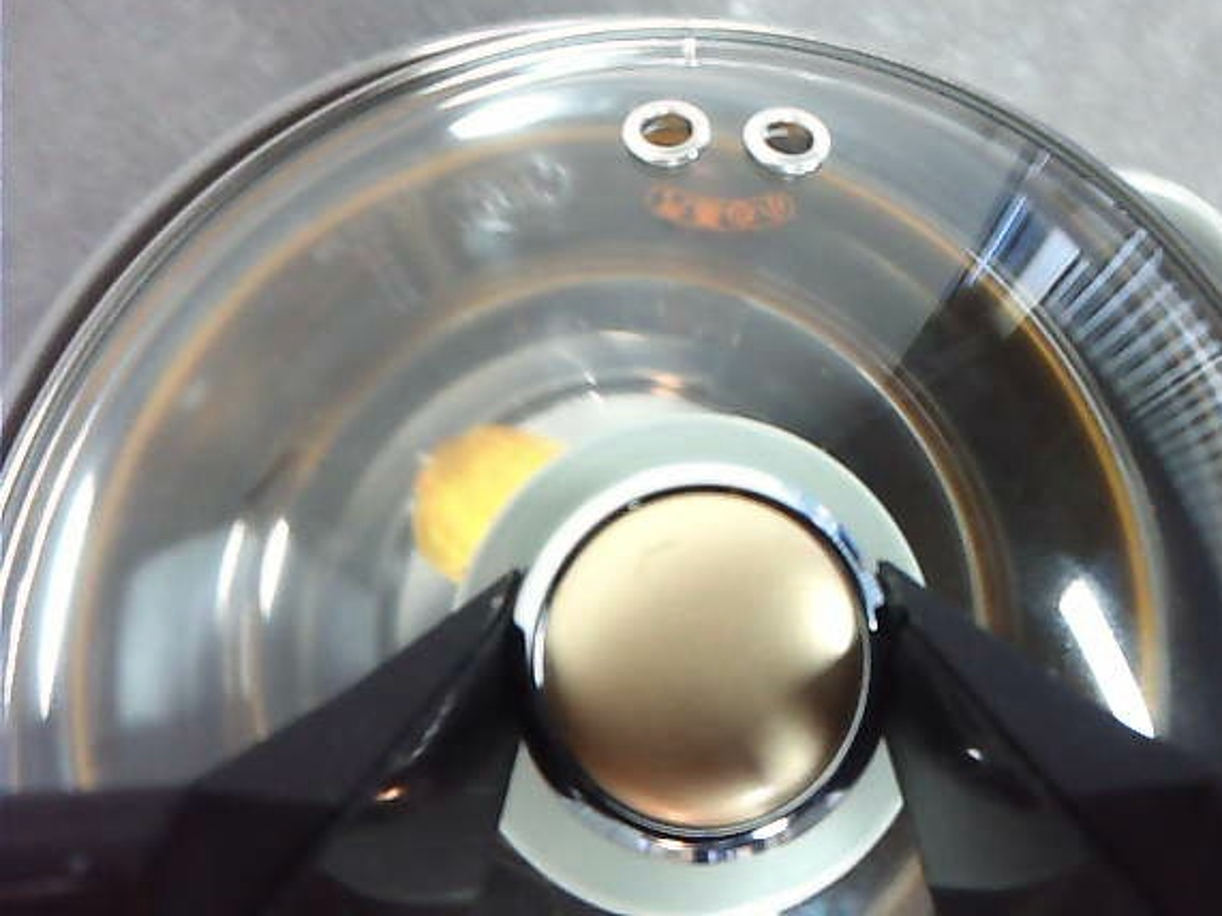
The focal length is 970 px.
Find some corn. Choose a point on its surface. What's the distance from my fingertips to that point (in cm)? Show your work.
Where the fingertips would meet: at (700, 599), depth: about 13.3 cm
Corn: at (476, 493), depth: about 19.0 cm
Ahead = object depth - fingertip depth = 19.0 - 13.3 = 5.7 cm
Right of the fingertips: about -4.4 cm
Down from the fingertips: about -0.9 cm
Straight-line distance = sqrt(ahead^2 + right^2 + down^2) = sqrt(5.7^2 + (-4.4)^2 + (-0.9)^2) = 7.3 cm
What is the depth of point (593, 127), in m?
0.183
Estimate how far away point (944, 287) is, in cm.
18.8
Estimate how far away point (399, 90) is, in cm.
17.4
